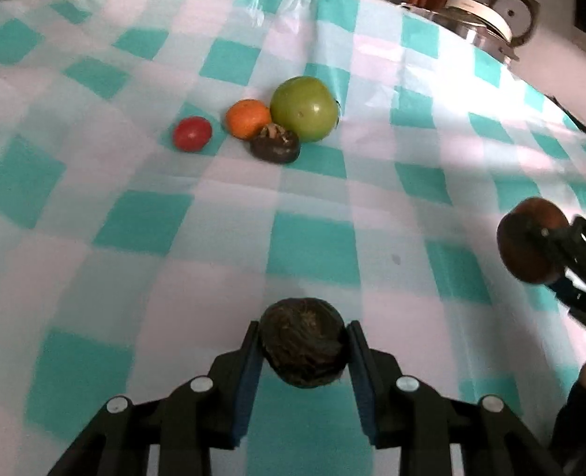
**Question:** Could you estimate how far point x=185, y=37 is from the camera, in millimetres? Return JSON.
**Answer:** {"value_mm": 251}

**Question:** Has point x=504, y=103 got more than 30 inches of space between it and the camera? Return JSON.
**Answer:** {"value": false}

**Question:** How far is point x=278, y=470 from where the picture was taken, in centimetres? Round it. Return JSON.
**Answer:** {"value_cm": 9}

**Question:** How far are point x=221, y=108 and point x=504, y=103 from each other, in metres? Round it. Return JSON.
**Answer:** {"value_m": 0.37}

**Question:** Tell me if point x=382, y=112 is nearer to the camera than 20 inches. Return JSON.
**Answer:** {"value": true}

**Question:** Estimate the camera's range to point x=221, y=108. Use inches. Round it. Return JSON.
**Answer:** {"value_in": 10}

